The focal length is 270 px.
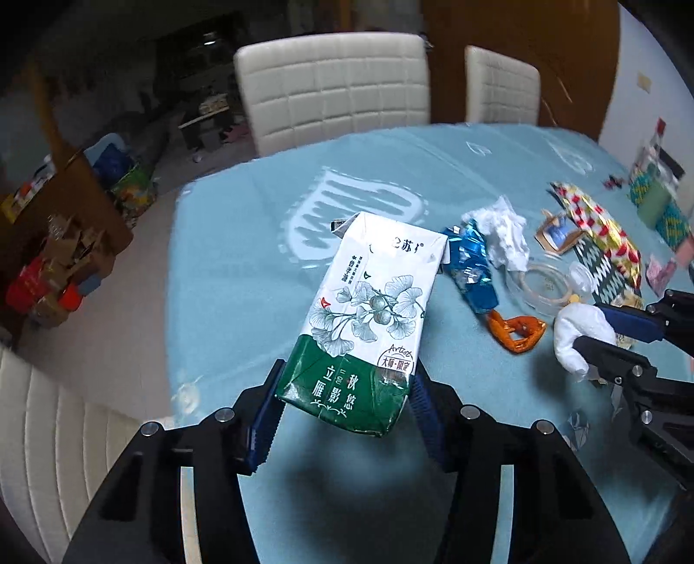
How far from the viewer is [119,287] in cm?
126.0

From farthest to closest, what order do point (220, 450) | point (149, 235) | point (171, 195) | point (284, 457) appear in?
1. point (171, 195)
2. point (149, 235)
3. point (284, 457)
4. point (220, 450)

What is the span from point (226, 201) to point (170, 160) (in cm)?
318.4

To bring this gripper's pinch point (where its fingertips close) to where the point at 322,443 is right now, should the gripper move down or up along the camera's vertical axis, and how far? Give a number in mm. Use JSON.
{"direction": "down", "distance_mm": 58}

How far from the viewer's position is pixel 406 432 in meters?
0.149

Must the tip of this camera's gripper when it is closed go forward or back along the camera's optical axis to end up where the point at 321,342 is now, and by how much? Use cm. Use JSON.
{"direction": "back", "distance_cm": 2.5}

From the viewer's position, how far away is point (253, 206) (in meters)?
0.290

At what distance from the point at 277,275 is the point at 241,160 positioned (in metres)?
2.294

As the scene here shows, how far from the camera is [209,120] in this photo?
207.9 centimetres

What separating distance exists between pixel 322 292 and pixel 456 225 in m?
0.196

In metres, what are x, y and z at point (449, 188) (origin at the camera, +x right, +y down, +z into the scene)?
(0.126, -0.132, 0.293)

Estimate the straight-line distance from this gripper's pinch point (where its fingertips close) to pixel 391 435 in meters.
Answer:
0.063

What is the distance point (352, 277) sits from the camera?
12.0 centimetres

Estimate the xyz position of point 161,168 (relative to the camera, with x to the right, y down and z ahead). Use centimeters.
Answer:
(-212.4, -144.2, 224.7)

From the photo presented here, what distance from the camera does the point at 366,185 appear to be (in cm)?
29.8

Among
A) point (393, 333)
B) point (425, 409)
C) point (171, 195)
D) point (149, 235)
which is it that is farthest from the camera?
point (171, 195)

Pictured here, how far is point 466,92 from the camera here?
1.756ft

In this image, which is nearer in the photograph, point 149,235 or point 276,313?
point 276,313

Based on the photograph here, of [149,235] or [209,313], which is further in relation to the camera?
[149,235]

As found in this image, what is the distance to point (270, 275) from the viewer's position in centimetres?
22.6

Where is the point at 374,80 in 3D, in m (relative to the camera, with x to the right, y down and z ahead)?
(0.054, -0.431, 0.404)

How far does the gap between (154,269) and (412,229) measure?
1.712 m

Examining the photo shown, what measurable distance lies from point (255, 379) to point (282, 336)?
0.123ft

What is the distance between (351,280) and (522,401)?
0.153m

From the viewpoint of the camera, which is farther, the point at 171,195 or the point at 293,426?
the point at 171,195

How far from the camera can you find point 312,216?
26.9 centimetres

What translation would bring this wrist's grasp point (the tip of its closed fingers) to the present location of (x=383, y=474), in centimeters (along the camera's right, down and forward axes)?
(2.3, 7.5, 0.5)
